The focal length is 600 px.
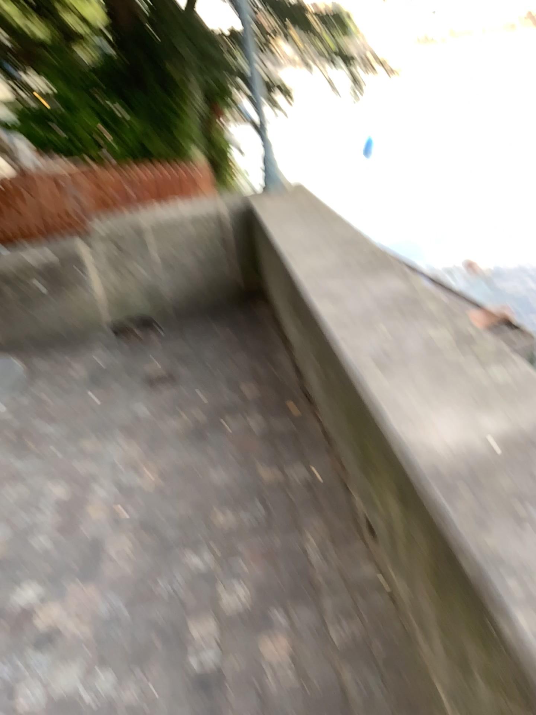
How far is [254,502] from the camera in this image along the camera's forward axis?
2.36 m

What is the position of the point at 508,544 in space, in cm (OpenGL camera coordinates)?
(42, -33, -104)

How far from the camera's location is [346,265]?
2.49 m

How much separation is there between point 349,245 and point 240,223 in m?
1.69

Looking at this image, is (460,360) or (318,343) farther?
(318,343)

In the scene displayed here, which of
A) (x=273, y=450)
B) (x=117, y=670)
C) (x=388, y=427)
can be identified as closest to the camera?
(x=388, y=427)

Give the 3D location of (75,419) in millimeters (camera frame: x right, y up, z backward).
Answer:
(-1069, -350, -3303)

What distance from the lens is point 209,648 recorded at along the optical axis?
178cm

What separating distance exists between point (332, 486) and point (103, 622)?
957 millimetres

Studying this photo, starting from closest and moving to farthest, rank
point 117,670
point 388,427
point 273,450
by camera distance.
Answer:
point 388,427, point 117,670, point 273,450

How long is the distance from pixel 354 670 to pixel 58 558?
4.00 feet

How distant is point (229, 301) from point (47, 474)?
213cm

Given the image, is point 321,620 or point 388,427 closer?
point 388,427

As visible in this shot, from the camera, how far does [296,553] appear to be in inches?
81.7

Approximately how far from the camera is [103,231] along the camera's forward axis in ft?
14.1

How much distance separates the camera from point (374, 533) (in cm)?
192

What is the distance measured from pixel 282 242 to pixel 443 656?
209 cm

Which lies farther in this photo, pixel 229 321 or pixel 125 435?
pixel 229 321

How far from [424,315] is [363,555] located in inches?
32.6

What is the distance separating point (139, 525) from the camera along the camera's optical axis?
93.0 inches

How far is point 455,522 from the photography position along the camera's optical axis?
1.11 m

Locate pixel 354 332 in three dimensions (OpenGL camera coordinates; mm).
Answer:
(270, 73, -1889)

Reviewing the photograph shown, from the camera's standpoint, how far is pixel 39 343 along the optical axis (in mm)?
4414
